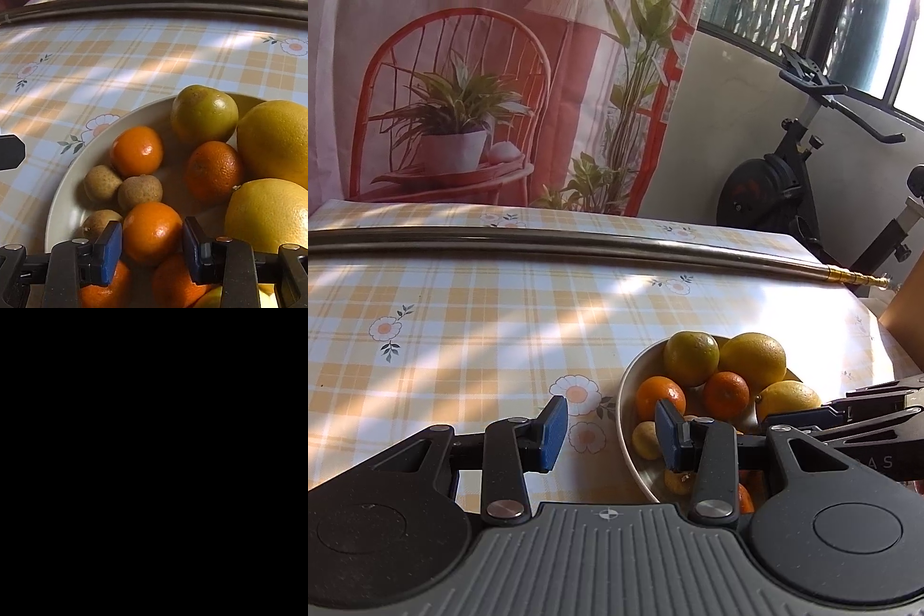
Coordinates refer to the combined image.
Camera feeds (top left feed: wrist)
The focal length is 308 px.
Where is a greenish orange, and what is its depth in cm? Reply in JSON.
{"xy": [203, 114], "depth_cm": 19.3}
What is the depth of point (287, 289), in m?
0.072
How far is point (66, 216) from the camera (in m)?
0.206
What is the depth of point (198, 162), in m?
0.184
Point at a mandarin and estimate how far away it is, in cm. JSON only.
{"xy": [151, 233], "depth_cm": 13.6}
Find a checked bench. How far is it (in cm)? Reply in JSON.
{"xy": [247, 66], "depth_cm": 27.3}
